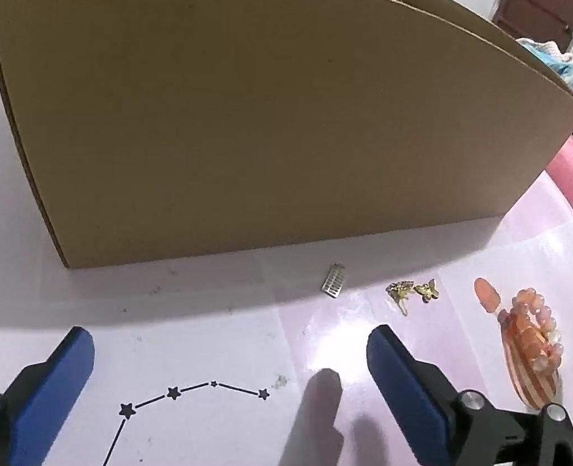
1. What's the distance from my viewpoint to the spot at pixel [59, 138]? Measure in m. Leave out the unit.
0.072
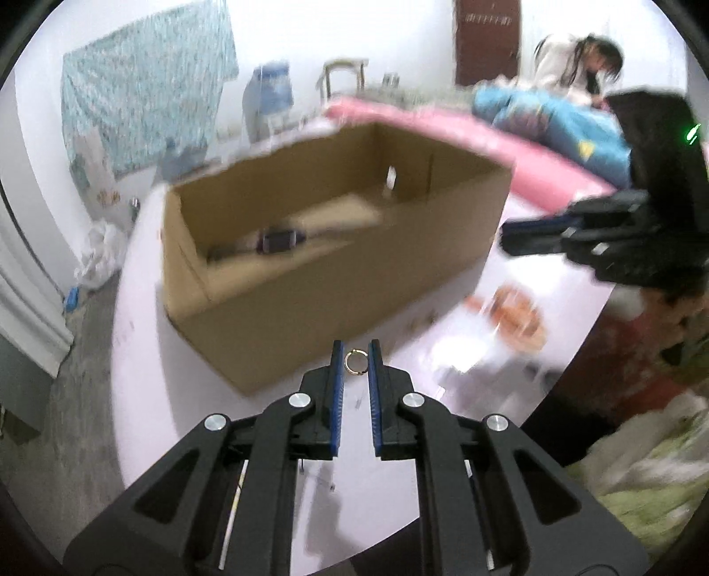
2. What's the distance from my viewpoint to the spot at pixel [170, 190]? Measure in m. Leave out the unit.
0.232
